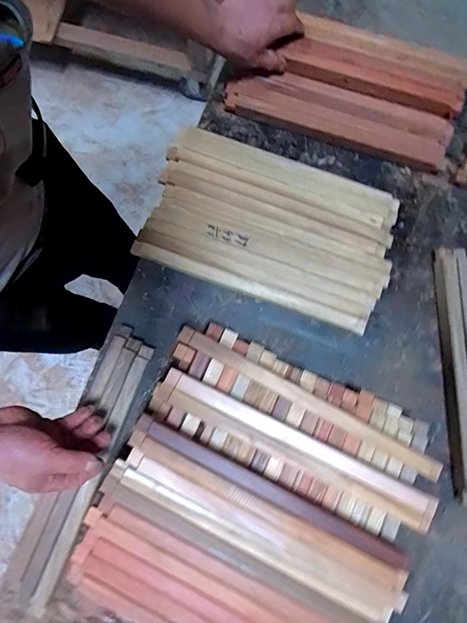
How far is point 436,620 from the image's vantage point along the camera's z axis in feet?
1.648

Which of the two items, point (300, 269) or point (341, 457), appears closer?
point (341, 457)

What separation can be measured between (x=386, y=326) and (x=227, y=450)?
0.302 metres

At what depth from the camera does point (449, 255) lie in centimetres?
56.4

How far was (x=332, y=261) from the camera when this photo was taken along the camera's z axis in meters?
0.545

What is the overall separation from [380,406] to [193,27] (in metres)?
0.558

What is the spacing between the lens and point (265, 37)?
0.500 meters

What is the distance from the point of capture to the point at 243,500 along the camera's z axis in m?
0.433

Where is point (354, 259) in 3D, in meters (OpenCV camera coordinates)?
(0.180, -0.077, 0.549)

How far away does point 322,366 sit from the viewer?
21.68 inches

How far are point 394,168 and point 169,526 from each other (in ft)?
1.995

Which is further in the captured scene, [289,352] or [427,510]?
[289,352]

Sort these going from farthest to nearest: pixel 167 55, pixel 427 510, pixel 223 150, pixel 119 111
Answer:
pixel 119 111
pixel 167 55
pixel 223 150
pixel 427 510

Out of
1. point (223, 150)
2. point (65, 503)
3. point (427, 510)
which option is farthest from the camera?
point (223, 150)

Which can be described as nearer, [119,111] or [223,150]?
[223,150]

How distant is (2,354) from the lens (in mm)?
1246

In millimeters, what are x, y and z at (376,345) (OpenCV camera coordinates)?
(217, 52, 560)

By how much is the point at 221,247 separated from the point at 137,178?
961mm

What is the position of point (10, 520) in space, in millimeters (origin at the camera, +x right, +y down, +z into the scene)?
(-704, 662, 1169)

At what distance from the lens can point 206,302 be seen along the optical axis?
55.9cm

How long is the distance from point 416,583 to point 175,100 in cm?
151.5

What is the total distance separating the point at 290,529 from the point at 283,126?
578 mm

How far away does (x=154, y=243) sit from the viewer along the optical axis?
543 mm
